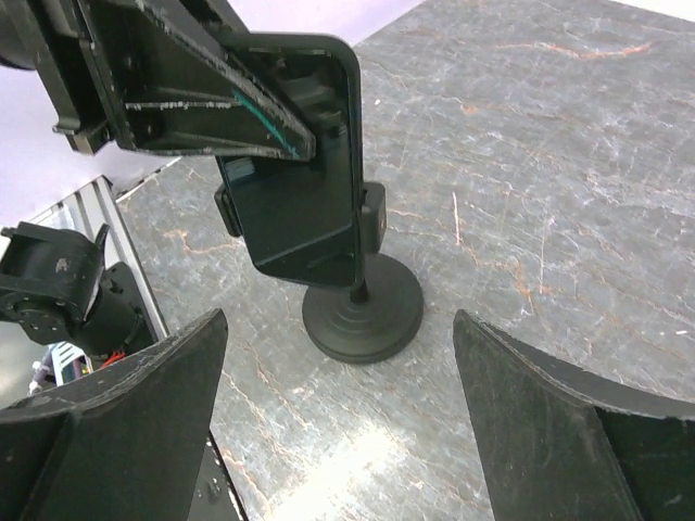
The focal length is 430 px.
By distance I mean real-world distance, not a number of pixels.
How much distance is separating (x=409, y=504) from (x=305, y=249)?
20.5cm

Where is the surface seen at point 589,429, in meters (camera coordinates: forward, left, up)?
(0.067, -0.039, -0.027)

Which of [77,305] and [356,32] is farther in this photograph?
[356,32]

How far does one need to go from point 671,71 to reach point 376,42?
392mm

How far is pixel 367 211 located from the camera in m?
0.22

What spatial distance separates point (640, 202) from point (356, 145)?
33.4cm

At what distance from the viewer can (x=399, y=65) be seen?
611 mm

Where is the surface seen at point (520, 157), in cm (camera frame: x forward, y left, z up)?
(45.7, -18.9, 11.2)

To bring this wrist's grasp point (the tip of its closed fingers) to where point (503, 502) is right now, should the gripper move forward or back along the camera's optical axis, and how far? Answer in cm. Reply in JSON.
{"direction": "back", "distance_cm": 4.5}

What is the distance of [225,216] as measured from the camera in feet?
0.81

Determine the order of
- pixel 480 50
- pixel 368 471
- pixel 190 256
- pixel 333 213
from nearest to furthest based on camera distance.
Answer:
pixel 333 213, pixel 368 471, pixel 190 256, pixel 480 50

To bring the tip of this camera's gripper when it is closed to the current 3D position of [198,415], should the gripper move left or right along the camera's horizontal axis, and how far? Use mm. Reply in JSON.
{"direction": "left", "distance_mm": 40}

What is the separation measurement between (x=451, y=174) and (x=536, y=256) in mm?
137

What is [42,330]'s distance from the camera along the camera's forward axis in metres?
0.36

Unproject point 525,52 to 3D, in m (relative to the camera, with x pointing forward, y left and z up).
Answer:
(0.553, -0.236, 0.274)

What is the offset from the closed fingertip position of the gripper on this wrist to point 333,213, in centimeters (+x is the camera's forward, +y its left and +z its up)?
(7.4, 0.4, 4.6)

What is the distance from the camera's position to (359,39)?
69.0 cm

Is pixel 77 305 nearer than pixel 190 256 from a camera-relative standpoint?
Yes

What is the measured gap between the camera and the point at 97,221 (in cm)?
59.5

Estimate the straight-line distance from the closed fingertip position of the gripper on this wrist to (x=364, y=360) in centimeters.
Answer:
22.7

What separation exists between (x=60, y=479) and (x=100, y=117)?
0.17 meters

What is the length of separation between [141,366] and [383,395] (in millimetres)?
285

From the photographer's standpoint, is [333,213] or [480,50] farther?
[480,50]

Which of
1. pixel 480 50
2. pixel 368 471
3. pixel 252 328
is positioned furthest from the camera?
pixel 480 50

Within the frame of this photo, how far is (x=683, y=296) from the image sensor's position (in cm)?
33.5

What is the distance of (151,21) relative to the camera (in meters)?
0.16

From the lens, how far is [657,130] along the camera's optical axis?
429 mm
